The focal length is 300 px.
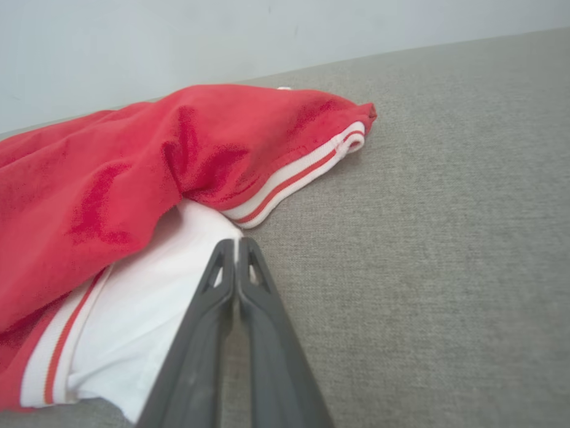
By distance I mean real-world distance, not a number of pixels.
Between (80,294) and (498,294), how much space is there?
0.511ft

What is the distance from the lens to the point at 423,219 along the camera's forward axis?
13.7cm

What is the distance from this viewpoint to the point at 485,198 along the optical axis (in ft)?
0.459

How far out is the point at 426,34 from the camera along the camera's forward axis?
0.427 meters

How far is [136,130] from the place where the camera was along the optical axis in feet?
0.496

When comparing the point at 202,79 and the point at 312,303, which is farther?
the point at 202,79

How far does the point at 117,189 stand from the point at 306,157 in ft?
0.291

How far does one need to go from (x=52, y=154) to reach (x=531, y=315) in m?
0.217

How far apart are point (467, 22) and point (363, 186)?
1.325 ft

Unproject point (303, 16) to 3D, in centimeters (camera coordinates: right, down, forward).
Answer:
(2.6, -27.2, 41.8)

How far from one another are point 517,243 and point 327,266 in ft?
0.236

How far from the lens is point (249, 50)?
0.450 meters

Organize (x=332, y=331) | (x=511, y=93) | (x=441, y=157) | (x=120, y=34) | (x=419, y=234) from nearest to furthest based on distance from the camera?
1. (x=332, y=331)
2. (x=419, y=234)
3. (x=441, y=157)
4. (x=511, y=93)
5. (x=120, y=34)

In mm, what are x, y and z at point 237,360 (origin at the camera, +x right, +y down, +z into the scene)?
(-17, 53, 107)

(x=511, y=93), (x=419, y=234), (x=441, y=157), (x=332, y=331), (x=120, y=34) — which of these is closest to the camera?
(x=332, y=331)

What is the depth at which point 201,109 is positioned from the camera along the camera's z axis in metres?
0.134

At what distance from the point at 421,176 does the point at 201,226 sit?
0.108 metres

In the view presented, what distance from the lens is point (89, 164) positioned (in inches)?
5.73

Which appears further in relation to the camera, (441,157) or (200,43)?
(200,43)

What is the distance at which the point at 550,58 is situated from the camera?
0.743 ft

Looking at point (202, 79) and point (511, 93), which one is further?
point (202, 79)

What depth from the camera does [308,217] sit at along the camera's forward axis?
0.146m

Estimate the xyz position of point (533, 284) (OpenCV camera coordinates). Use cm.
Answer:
(8.6, 2.4, 11.2)
